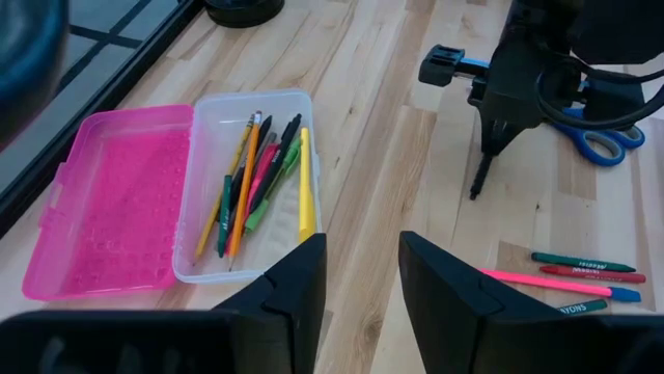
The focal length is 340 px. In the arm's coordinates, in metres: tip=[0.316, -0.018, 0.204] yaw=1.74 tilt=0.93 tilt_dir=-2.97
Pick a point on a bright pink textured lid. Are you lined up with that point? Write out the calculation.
Bright pink textured lid: pixel (114, 197)
Where the gripper would land if lowered vertically: (347, 347)
Offset right in the picture: about -0.251 m
Offset up in the picture: about 0.149 m
Picture right, in the arm's axes = (cos(yaw), sin(yaw)) = (cos(1.74), sin(1.74)) = (-0.168, 0.986)
Picture up, in the arm's axes = (-sin(yaw), cos(yaw)) = (-0.986, -0.168)
Move = offset right * picture right + offset up * picture up = -0.251 * (-0.168, 0.986) + 0.149 * (-0.986, -0.168) = (-0.105, -0.273) m
Target = tip + move = (0.316, -0.018) + (-0.105, -0.273) = (0.211, -0.291) m
Distance to move = sqrt((-0.105)^2 + (-0.273)^2) = 0.292 m
Lined up (within 0.02 m)? 0.292 >= 0.02, so no
